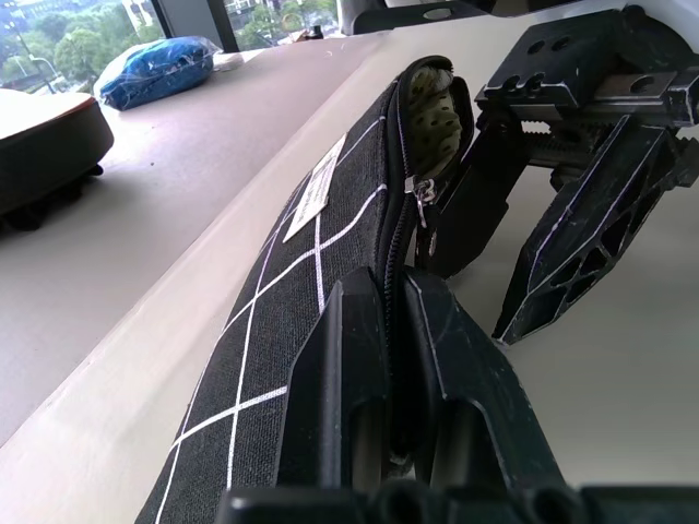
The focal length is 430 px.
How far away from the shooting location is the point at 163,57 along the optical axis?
57.8cm

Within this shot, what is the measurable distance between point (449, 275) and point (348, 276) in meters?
0.097

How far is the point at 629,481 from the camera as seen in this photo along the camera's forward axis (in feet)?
0.412

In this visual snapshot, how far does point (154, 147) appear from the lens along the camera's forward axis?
44.0 centimetres

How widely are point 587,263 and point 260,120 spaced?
377mm

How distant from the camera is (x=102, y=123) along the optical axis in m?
0.363

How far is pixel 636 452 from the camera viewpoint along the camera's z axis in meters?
0.131

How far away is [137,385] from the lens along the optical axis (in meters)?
0.193

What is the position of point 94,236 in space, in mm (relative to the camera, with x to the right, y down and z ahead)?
(-186, -21, 314)

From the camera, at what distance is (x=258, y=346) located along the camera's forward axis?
0.123 meters

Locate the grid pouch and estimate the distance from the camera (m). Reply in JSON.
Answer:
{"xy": [328, 235], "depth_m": 0.125}

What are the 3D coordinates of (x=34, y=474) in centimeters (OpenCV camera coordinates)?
(-12.2, 8.2, 16.7)

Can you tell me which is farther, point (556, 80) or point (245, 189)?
point (245, 189)

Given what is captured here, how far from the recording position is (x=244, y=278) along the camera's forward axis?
0.777 feet

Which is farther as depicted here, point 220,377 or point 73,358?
point 73,358

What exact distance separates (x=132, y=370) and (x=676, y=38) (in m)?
0.240

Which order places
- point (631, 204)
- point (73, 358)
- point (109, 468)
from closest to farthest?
point (631, 204)
point (109, 468)
point (73, 358)
